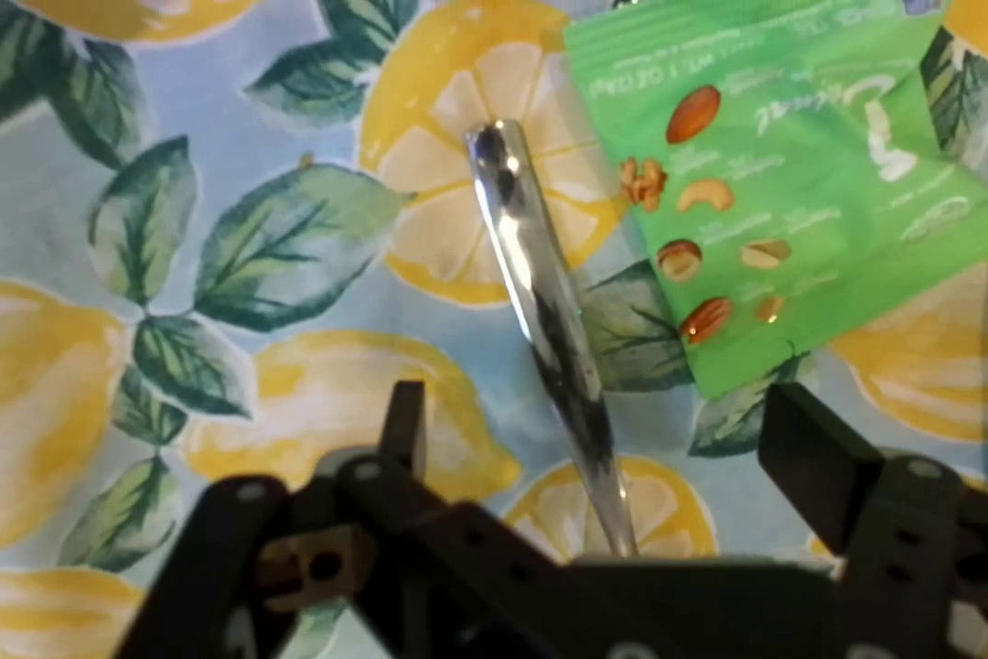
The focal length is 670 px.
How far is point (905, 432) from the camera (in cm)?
18.8
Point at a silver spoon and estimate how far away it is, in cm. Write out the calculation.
Location: (557, 340)
Endpoints: (531, 349), (584, 331)
Size in pixels = √((584 − 531)² + (349 − 331)²) = 56 px
Physical size ≈ 1.5 cm
Distance = focal length × physical size / size in pixels = 670 × 1.5 / 56 = 17.9 cm
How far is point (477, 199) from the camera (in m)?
0.174
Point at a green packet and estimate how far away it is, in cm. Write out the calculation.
Location: (763, 210)
Endpoints: (635, 215), (945, 90)
Size in pixels = √((945 − 635)² + (215 − 90)²) = 334 px
Physical size ≈ 8.7 cm
Distance = focal length × physical size / size in pixels = 670 × 8.7 / 334 = 17.5 cm
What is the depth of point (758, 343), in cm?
18.0
